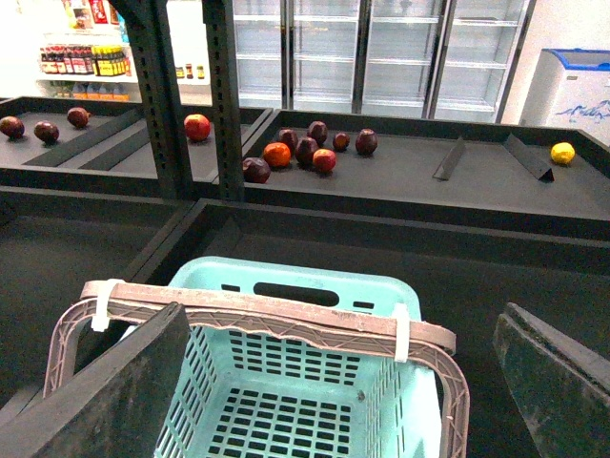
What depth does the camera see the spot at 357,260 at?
The camera is separated from the spot at 357,260 by 81.0 centimeters.
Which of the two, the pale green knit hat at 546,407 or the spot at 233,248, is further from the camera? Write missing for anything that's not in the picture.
missing
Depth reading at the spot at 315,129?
The camera sees the spot at 315,129 at a depth of 141.1 centimeters.
